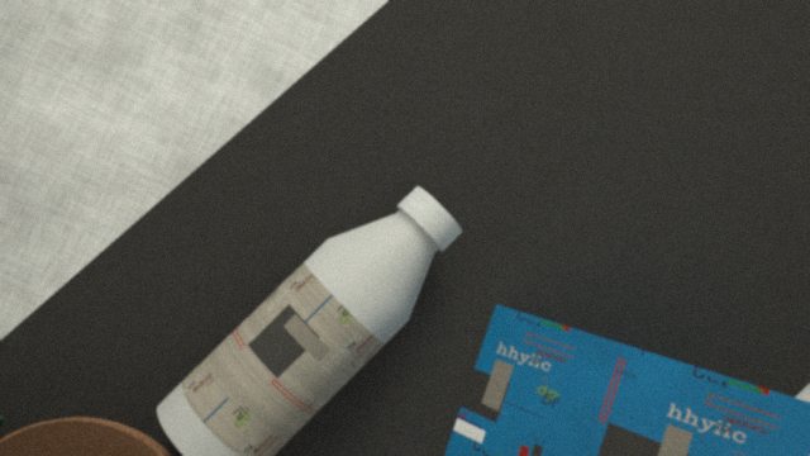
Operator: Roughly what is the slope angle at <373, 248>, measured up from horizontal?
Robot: 30 degrees
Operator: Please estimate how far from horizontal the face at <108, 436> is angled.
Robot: 55 degrees
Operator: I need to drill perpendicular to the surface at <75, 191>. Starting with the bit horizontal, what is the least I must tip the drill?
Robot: 90 degrees
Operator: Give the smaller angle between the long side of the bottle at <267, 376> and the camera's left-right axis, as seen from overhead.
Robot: 45 degrees
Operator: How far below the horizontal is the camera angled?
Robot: 84 degrees
